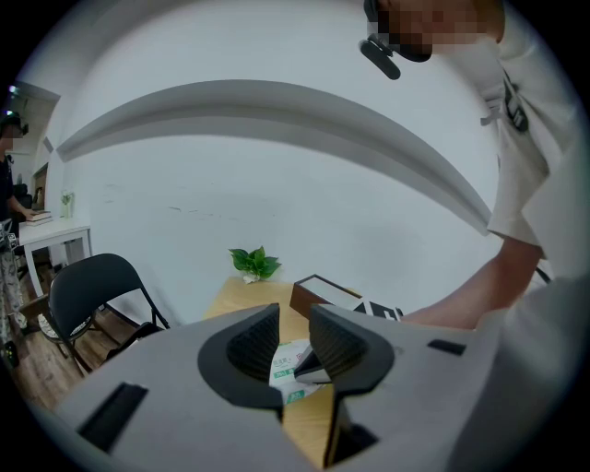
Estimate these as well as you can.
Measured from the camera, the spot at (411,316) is 16.6cm away.
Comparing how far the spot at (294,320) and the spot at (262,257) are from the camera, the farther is the spot at (262,257).
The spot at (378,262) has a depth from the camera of 65.7cm.
